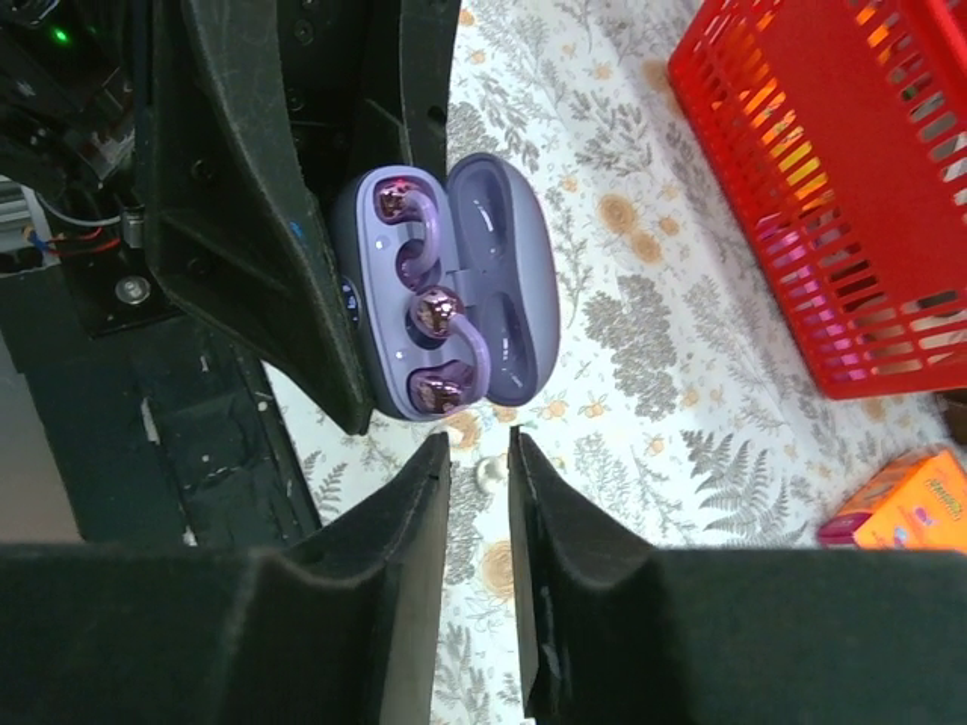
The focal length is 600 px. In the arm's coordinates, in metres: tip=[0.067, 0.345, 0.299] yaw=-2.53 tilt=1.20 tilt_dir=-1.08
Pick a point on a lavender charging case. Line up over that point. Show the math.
Lavender charging case: pixel (494, 263)
Where the gripper would land: (362, 518)
Gap right in the image ≈ -0.002 m
Gap up in the image ≈ 0.041 m
Image right, in the arm's axes = (cos(yaw), sin(yaw)) = (cos(-2.53), sin(-2.53)) = (-0.819, -0.574)
Image up, in the arm's axes = (-sin(yaw), cos(yaw)) = (0.574, -0.819)
Move = gap right · image right + gap up · image up = -0.002 · (-0.819, -0.574) + 0.041 · (0.574, -0.819) = (0.025, -0.032) m
Goal = tip + move = (0.067, 0.345) + (0.025, -0.032) = (0.092, 0.313) m
Length of the move = √(0.025² + (-0.032)²) = 0.041 m
Lined up before the move (within 0.02 m)? 0.041 ≥ 0.02, so no
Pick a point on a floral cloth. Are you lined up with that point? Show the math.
Floral cloth: pixel (680, 414)
Where the gripper would land: (362, 518)
Gap right in the image ≈ 0.264 m
Gap up in the image ≈ 0.092 m
Image right, in the arm's axes = (cos(yaw), sin(yaw)) = (cos(-2.53), sin(-2.53)) = (-0.819, -0.574)
Image up, in the arm's axes = (-sin(yaw), cos(yaw)) = (0.574, -0.819)
Move = gap right · image right + gap up · image up = 0.264 · (-0.819, -0.574) + 0.092 · (0.574, -0.819) = (-0.163, -0.227) m
Goal = tip + move = (0.067, 0.345) + (-0.163, -0.227) = (-0.096, 0.118) m
Length of the move = √((-0.163)² + (-0.227)²) = 0.279 m
Lined up (within 0.02 m)? 0.279 ≥ 0.02, so no
